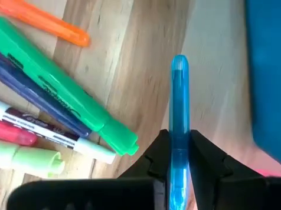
1. Work out how far the light blue marker at 180,93 is from the camera's viewpoint.
10.1 cm
2. What's the camera's distance to point 261,169?
15.4 cm
3. Please determine how far apart the light blue marker at 180,93 and point 16,157 are.
11.2 cm
4. From the camera, how far is point 16,157?
13.1 cm
5. Point 155,165 is how far from the camera?
6.6 cm
6. How far apart are point 216,157 and point 27,91 in real space, point to point?
12.2 cm
